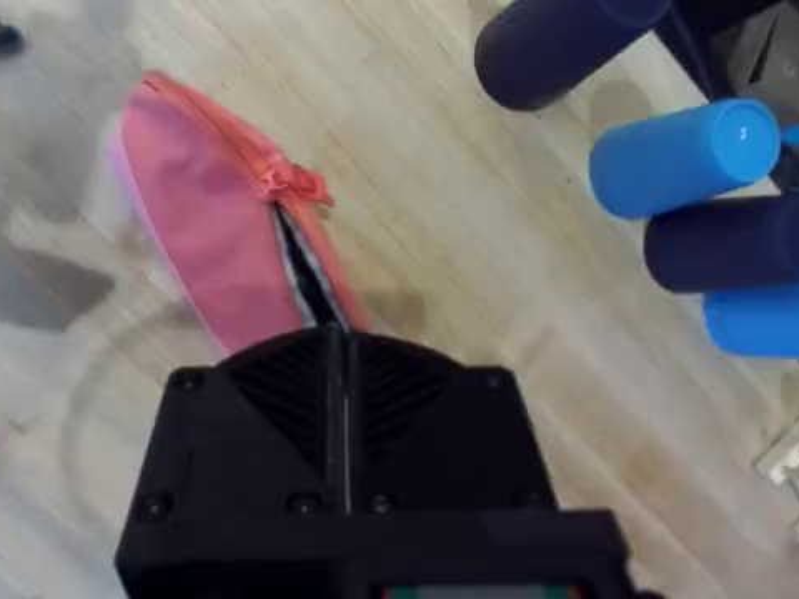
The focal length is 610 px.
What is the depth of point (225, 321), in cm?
35.5
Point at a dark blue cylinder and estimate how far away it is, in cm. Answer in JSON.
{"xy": [758, 242], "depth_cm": 39.0}
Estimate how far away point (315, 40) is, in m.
0.42
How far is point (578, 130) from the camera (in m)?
0.46
